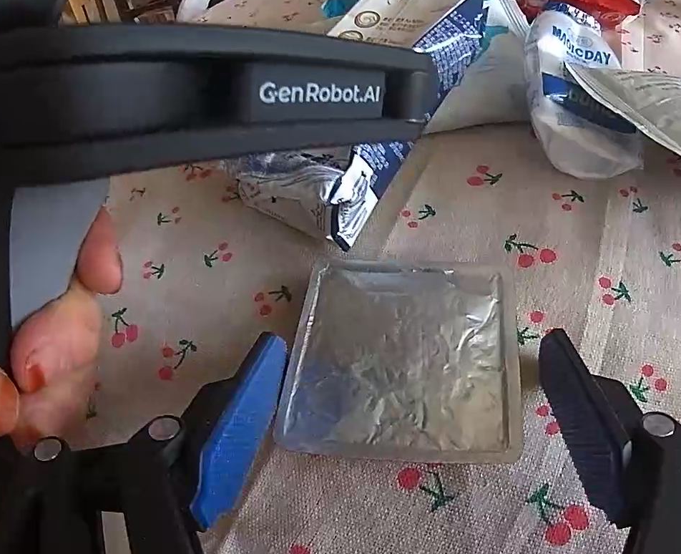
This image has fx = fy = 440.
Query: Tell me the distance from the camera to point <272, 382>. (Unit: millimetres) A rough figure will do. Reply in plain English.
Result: Around 109 mm.
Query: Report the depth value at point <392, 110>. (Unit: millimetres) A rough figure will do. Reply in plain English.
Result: It's 81 mm away.
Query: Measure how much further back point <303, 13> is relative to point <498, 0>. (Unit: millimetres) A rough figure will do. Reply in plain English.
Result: Point <303, 13> is farther by 121 mm.
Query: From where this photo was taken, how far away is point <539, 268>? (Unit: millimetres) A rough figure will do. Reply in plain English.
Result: It's about 136 mm away.
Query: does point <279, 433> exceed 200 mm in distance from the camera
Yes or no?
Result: no
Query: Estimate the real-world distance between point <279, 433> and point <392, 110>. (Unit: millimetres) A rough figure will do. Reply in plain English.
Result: approx 84 mm
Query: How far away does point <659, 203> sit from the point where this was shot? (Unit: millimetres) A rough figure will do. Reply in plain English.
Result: 139 mm.
